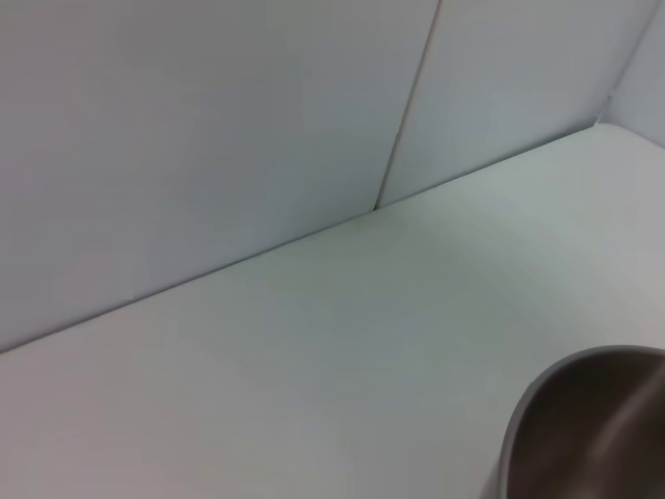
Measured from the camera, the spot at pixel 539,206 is 54.9 cm away.
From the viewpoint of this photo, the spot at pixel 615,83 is 70.2 cm away.
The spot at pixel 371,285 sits 42.5 cm from the camera.
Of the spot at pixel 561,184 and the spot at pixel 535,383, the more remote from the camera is the spot at pixel 561,184.
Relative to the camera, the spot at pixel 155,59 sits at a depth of 28.5 cm.
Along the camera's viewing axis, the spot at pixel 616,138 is 69.0 cm out.
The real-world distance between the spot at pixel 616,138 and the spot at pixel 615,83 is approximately 6.4 cm.
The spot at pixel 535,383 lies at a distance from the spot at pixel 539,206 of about 31.2 cm.
